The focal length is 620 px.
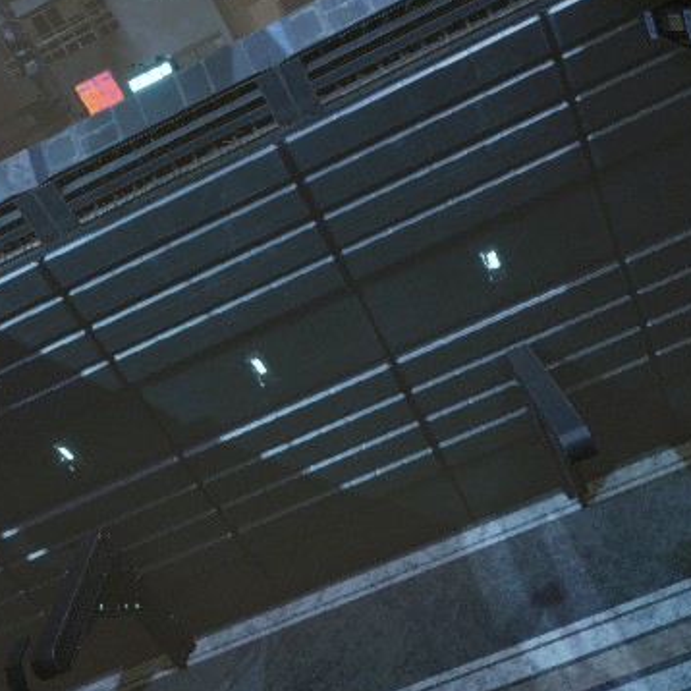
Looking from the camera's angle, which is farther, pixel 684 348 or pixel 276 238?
pixel 684 348

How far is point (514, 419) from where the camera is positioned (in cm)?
1640

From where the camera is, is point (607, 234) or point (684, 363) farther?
point (684, 363)

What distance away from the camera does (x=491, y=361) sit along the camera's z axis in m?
15.5

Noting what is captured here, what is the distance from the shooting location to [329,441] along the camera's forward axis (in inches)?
643

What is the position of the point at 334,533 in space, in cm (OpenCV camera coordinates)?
(-29, 509, 1811)

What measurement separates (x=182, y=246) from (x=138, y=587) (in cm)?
981

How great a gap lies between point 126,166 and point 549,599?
1399 centimetres

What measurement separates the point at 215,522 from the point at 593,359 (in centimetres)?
1077

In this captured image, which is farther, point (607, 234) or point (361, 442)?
point (361, 442)

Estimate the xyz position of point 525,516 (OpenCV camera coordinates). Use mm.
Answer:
(4938, 4516, 17687)

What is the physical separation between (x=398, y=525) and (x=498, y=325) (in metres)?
6.68

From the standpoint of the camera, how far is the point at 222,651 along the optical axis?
61.5ft

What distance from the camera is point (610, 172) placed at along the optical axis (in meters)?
13.6

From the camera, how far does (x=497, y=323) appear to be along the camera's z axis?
15.0 metres

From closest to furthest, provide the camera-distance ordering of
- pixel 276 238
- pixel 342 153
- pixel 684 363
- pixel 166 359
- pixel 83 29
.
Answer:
pixel 342 153 < pixel 276 238 < pixel 166 359 < pixel 684 363 < pixel 83 29

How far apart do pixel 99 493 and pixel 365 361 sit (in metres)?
7.78

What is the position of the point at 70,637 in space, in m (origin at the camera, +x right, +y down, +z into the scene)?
(-6.14, 6.38, 14.79)

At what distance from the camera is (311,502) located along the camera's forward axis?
17.3 metres

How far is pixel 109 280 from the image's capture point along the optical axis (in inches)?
545

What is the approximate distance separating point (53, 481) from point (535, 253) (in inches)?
532

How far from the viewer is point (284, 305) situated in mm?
14423

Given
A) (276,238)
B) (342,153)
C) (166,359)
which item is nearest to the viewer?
(342,153)
